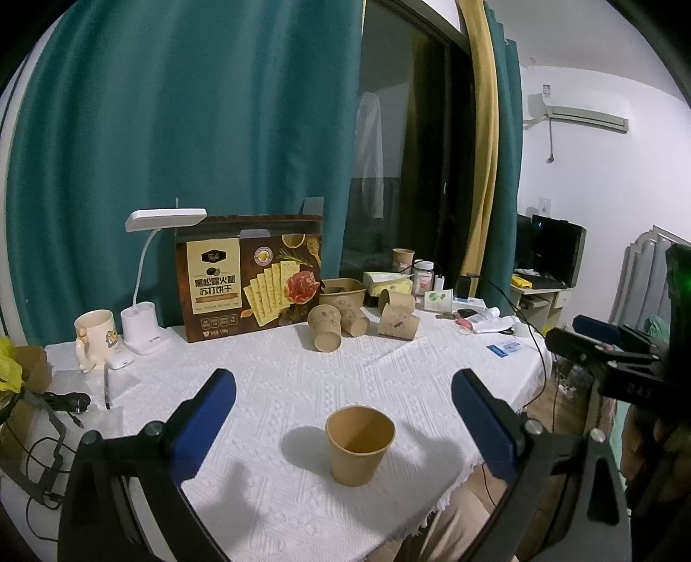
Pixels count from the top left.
**Question:** Locate a plain brown paper cup and estimate the distance from the camera (cm). Answer in JSON.
**Answer:** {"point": [359, 446], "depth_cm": 29}

**Question:** Tell me the distance between the cracker box at 251,277 and point 477,360. Use cm. A rough figure will do. Answer in JSON.
**Answer:** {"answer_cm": 52}

**Question:** Point to the white lamp. Answer in JSON.
**Answer:** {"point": [147, 312]}

**Question:** Let me know the depth of the white tablecloth at 303,381. Use cm. A rough figure will do. Answer in JSON.
**Answer:** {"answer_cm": 44}

